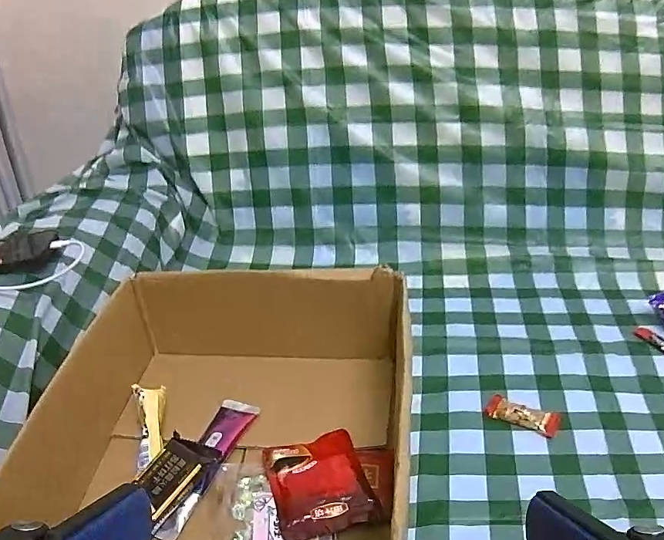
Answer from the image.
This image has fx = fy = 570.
Comparing pixel (549, 57) and the purple packet at (230, 426), the smaller distance from the camera belongs to the purple packet at (230, 426).
Comparing the small red bar at (523, 416) with the brown chocolate bar at (176, 474), the nearer to the camera is the brown chocolate bar.
The range from the camera to the red pouch at (317, 484) is 418mm.
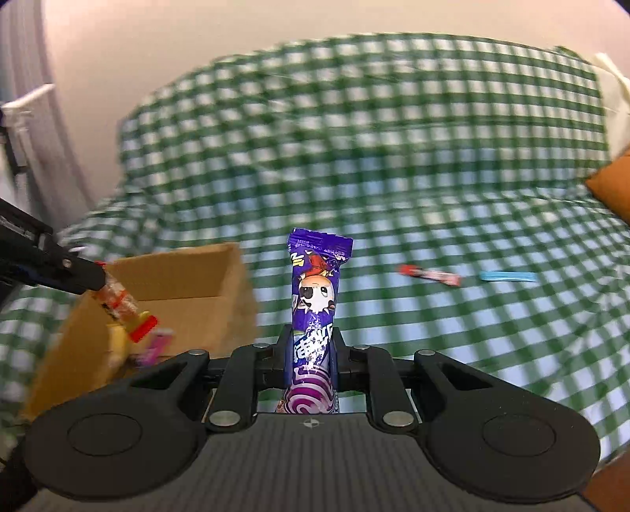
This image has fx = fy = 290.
Comparing the box at (189, 272) and the purple snack stick at (317, 292), the smaller distance from the camera belongs to the purple snack stick.
Comparing pixel (310, 403) with pixel (488, 204), the nearer to the camera is pixel (310, 403).
The range from the camera to pixel (371, 365) is 85mm.
